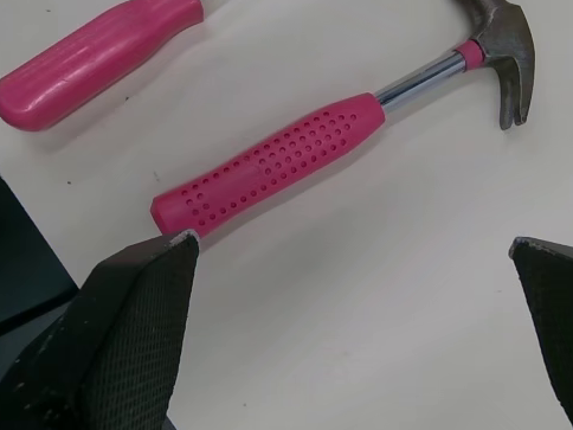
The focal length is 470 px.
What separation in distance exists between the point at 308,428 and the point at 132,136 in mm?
142

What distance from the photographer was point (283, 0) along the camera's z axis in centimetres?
19.9

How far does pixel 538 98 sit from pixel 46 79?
0.670ft

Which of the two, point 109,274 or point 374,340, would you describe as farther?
point 374,340

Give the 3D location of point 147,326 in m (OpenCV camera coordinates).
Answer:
(-0.022, 0.017, 0.074)

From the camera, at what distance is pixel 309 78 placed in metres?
0.199

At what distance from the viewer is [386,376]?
0.646 feet

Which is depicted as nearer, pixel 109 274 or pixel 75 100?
pixel 109 274

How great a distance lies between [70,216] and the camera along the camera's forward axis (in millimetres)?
191

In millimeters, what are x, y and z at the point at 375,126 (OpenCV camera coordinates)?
(37, -36, 189)

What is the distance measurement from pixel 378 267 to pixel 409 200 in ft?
0.105

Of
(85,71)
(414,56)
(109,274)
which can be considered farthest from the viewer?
(414,56)

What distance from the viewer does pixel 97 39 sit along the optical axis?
176 millimetres

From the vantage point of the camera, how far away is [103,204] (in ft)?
0.632

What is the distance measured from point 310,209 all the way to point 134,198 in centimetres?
7.2

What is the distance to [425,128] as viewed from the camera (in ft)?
0.654

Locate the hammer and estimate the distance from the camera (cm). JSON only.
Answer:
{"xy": [289, 158], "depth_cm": 18.5}

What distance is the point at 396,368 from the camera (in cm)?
19.7
